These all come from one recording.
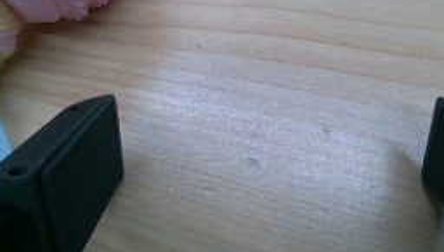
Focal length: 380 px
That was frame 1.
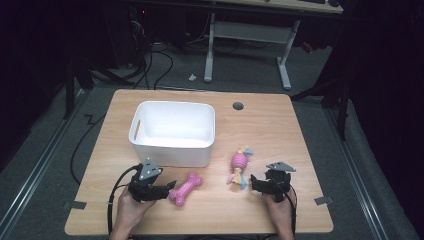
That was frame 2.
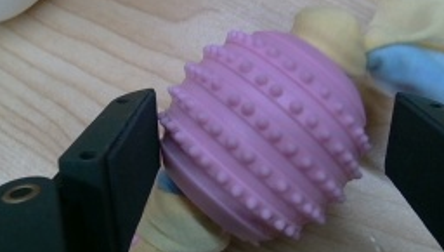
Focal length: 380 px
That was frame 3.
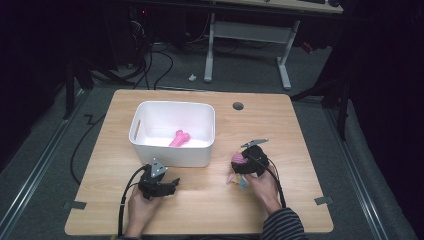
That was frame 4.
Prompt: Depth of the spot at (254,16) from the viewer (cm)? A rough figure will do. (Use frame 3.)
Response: 15 cm

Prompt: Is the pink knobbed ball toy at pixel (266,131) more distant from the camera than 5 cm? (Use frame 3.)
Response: yes

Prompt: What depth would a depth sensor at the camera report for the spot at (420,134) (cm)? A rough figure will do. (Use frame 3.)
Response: 8 cm

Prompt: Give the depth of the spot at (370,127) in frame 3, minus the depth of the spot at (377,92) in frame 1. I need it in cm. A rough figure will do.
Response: 3 cm

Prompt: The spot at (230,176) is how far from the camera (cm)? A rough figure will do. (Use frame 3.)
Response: 8 cm

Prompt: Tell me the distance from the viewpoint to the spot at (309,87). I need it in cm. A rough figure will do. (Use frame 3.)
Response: 8 cm

